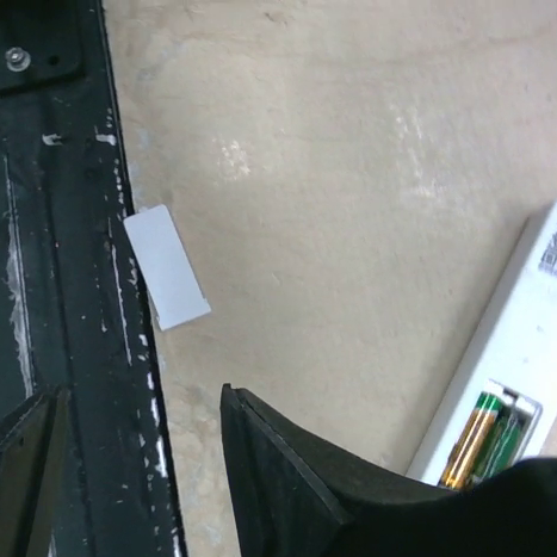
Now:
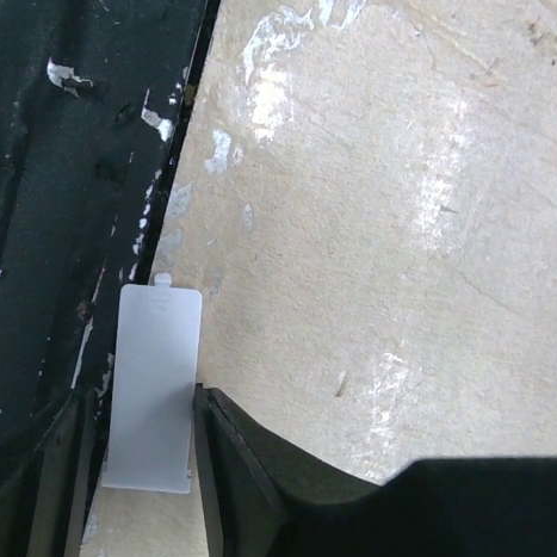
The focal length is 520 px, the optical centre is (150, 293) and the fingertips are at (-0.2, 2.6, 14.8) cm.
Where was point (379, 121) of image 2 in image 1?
[215, 87]
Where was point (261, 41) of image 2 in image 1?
[140, 80]
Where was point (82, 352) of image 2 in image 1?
[116, 265]
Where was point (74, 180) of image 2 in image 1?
[76, 184]
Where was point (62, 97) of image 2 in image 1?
[55, 149]
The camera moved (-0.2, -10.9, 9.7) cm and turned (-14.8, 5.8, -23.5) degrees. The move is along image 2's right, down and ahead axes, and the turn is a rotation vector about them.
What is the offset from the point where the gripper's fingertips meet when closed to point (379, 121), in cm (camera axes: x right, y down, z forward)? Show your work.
Match in image 1: (215, 87)
Lens distortion: small
Without the rotation = (215, 87) rotated by (14.8, -5.8, 23.5) degrees = (284, -40)
Shift in y = -40 - 121 = -161 px
Pixels from centre = -40 - 293 = -333 px
Depth = (focal length · move down - pixels from centre · move ahead) / shift = (520 · (-10.9) - (-333) · 9.7) / (-161) = (-5668 - (-3230.1)) / (-161) = -2437.9 / (-161) = 15.1 cm
Right of the camera = (x - centre x) · depth / focal length = (379 - 150) · 15.1 / 520 = 6.6 cm
Down from the camera = (y - centre y) · depth / focal length = (121 - 293) · 15.1 / 520 = -5.0 cm
Offset = (right, down, depth) - fingertips = (6.6, -5.0, 15.1) - (-0.2, 2.6, 14.8) = (6.8, -7.6, 0.3) cm
Between the fingers? no
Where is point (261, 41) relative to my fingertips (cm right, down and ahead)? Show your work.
Match in image 1: (140, 80)
Lens distortion: small
Without the rotation = (140, 80) rotated by (14.8, -5.8, 23.5) degrees = (212, -90)
Shift in y = -90 - 41 = -131 px
Pixels from centre = -90 - 293 = -383 px
Depth = (focal length · move down - pixels from centre · move ahead) / shift = (520 · (-10.9) - (-383) · 9.7) / (-131) = (-5668 - (-3715.1)) / (-131) = -1952.9 / (-131) = 14.9 cm
Right of the camera = (x - centre x) · depth / focal length = (261 - 150) · 14.9 / 520 = 3.2 cm
Down from the camera = (y - centre y) · depth / focal length = (41 - 293) · 14.9 / 520 = -7.2 cm
Offset = (right, down, depth) - fingertips = (3.2, -7.2, 14.9) - (-0.2, 2.6, 14.8) = (3.4, -9.8, 0.1) cm
Between the fingers? no
